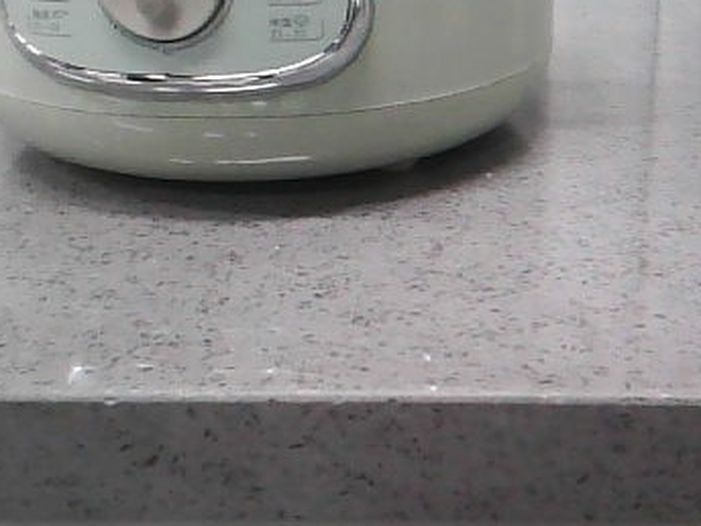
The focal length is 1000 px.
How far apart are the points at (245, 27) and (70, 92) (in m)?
0.071
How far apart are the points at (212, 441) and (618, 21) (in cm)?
66.8
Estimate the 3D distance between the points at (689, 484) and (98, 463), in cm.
15.3
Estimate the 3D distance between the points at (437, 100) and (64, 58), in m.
0.125
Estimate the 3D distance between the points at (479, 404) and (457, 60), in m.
0.147
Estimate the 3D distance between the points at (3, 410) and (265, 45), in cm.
13.4
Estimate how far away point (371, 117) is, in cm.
34.3
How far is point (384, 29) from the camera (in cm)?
33.4
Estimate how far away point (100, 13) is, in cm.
31.6
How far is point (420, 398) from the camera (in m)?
0.252
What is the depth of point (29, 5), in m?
0.325
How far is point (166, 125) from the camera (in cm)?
33.1
